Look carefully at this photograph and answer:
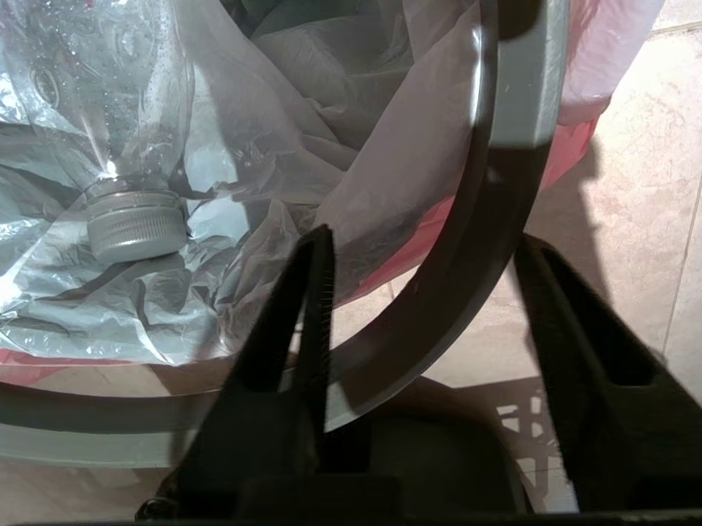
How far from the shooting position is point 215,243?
0.165 metres

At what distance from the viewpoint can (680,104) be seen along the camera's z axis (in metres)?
0.369

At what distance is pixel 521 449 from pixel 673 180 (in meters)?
0.441

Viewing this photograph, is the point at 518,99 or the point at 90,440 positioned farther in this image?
the point at 90,440

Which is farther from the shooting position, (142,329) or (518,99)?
(142,329)

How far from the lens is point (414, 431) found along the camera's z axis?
0.547 meters

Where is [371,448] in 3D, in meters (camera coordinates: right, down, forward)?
(0.023, 0.204, 0.518)

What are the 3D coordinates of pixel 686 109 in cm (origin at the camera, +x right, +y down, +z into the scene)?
(28.2, -12.9, 37.1)

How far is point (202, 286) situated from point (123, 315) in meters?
0.030

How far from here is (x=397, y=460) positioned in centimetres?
49.5

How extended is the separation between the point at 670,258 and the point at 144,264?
498 millimetres

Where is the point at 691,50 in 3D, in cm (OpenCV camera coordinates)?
(26.7, -16.7, 34.4)

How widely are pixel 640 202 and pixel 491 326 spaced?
0.203m

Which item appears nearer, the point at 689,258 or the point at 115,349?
the point at 115,349

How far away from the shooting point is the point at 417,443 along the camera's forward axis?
527mm

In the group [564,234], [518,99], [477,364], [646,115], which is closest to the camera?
[518,99]

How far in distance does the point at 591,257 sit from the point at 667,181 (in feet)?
0.327

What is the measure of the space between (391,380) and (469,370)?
0.469 metres

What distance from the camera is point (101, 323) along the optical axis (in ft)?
0.525

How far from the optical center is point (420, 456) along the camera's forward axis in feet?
1.658

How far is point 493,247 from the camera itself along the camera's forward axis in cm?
11.2

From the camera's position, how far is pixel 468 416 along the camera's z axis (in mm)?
627

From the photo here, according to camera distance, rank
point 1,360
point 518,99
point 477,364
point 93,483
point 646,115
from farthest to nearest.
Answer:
point 93,483
point 477,364
point 646,115
point 1,360
point 518,99
